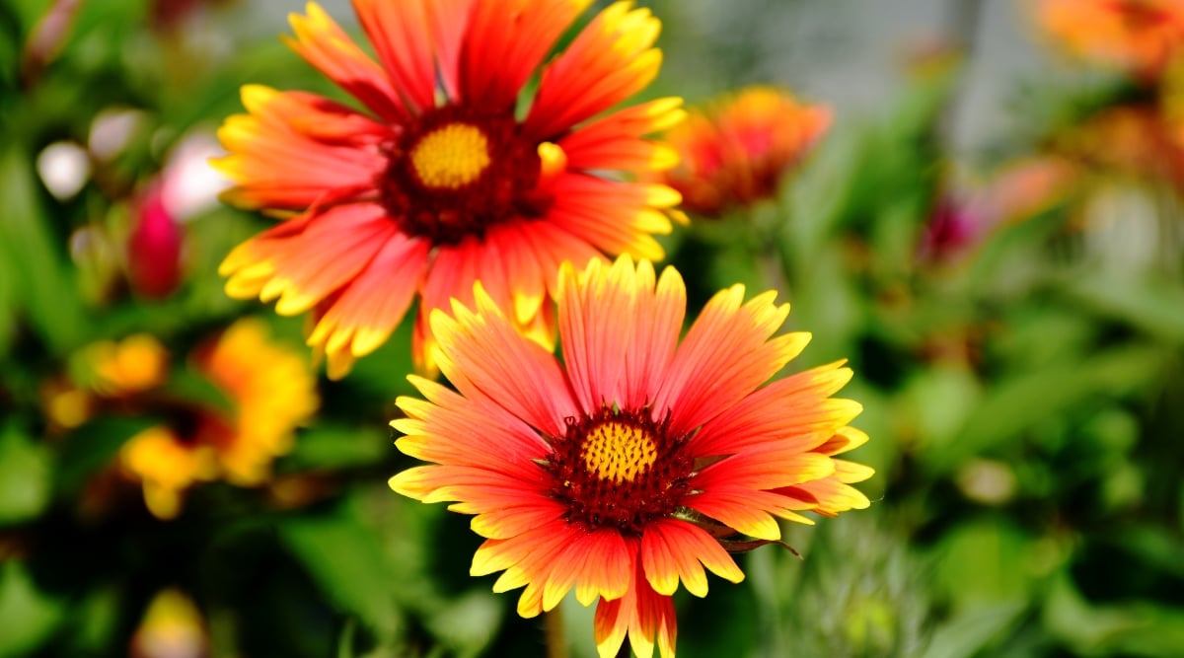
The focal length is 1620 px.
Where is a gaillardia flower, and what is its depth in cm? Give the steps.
Pixel: (227, 425)
Endpoints: (144, 491), (296, 354)
Size in pixels = √((296 − 144)² + (491 − 354)²) = 205 px
True size ≈ 4.6 cm
Distance from the camera = focal length × true size / size in pixels = 1620 × 4.6 / 205 = 36.4 cm
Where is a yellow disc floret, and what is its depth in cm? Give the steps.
Pixel: (450, 156)
Endpoints: (414, 171), (487, 141)
Size in pixels = √((487 − 414)² + (171 − 141)²) = 79 px
True size ≈ 1.2 cm
Distance from the camera = focal length × true size / size in pixels = 1620 × 1.2 / 79 = 24.6 cm
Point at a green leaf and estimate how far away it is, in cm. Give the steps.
Pixel: (1043, 399)
Endpoints: (923, 456), (1159, 349)
Size in pixels = √((1159 − 923)² + (456 − 349)²) = 259 px
True size ≈ 5.5 cm
Distance from the camera = focal length × true size / size in pixels = 1620 × 5.5 / 259 = 34.4 cm
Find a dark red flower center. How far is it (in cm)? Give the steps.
Pixel: (461, 176)
Endpoints: (379, 184), (541, 166)
Size in pixels = √((541 − 379)² + (184 − 166)²) = 163 px
True size ≈ 2.5 cm
Distance from the camera = focal length × true size / size in pixels = 1620 × 2.5 / 163 = 24.8 cm
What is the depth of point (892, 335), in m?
0.376
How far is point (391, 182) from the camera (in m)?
0.251
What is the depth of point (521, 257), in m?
0.233
